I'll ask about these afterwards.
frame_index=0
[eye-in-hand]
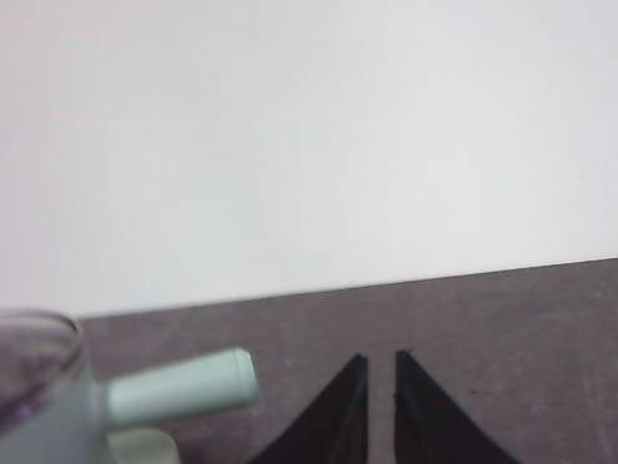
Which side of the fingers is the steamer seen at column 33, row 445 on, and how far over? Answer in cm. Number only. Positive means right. -15.4
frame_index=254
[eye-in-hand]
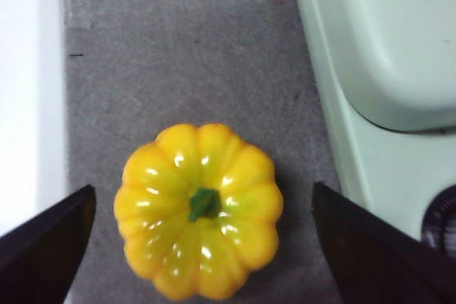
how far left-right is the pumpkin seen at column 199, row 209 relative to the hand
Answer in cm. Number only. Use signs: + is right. -0.3
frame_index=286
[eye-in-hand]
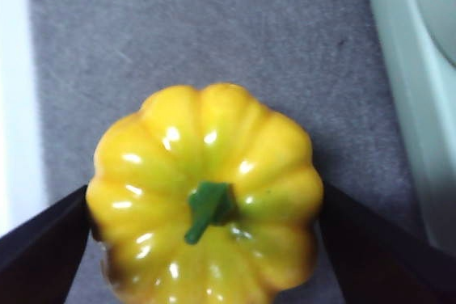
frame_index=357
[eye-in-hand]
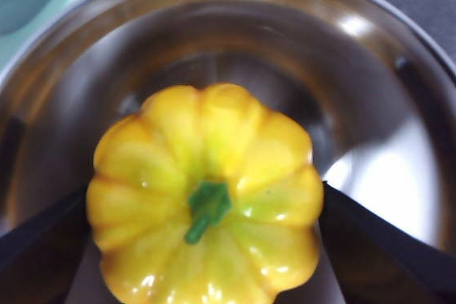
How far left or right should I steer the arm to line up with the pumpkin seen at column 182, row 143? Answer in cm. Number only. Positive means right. -0.7
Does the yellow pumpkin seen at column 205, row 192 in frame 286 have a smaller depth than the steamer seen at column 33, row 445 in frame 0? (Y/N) Y
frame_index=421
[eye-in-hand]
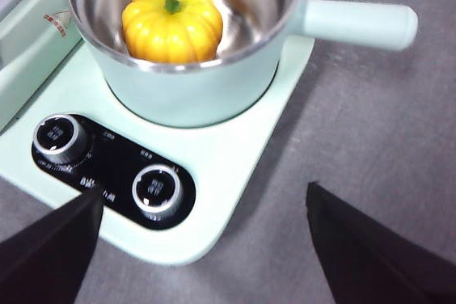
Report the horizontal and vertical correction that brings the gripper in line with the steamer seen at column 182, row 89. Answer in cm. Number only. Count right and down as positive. [-1.4, 0.0]
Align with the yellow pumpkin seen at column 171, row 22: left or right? left
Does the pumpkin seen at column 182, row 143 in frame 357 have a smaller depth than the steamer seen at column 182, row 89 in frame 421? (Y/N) Y
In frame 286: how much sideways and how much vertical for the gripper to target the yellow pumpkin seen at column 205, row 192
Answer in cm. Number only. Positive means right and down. [0.0, -1.8]
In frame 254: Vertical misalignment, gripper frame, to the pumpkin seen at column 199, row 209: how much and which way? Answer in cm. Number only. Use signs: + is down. 2.1
